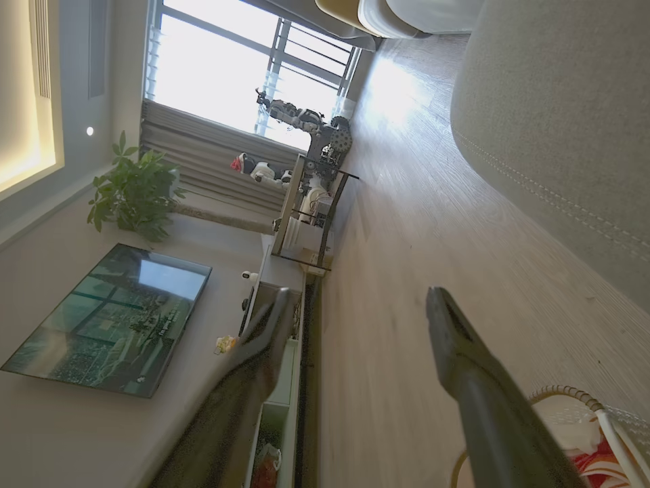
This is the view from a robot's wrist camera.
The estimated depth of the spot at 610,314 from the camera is 0.45 meters.
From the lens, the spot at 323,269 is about 2.66 meters away.
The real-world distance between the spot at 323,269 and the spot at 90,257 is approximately 1.84 meters.
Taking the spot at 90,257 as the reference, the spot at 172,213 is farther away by 0.60 meters.
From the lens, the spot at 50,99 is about 3.05 meters away.
